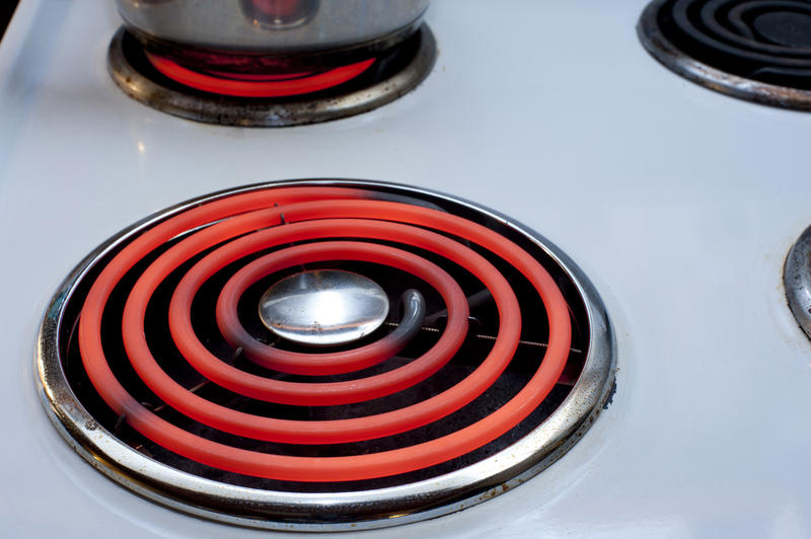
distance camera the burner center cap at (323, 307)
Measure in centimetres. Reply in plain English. The burner center cap at (323, 307) lies at roughly 39.8 centimetres from the camera.
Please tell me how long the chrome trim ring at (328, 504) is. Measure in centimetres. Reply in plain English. Tip to tip, the chrome trim ring at (328, 504) measures about 16.3 centimetres.
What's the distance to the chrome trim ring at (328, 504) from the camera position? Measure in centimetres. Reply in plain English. Along the camera's viewing axis, the chrome trim ring at (328, 504) is 33.7 centimetres out.
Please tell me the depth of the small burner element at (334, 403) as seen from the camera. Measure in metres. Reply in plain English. In this image, the depth of the small burner element at (334, 403) is roughly 0.363 metres.
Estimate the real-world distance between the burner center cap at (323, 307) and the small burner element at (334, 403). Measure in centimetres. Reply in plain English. The vector from the burner center cap at (323, 307) to the small burner element at (334, 403) has a length of 4.6 centimetres.
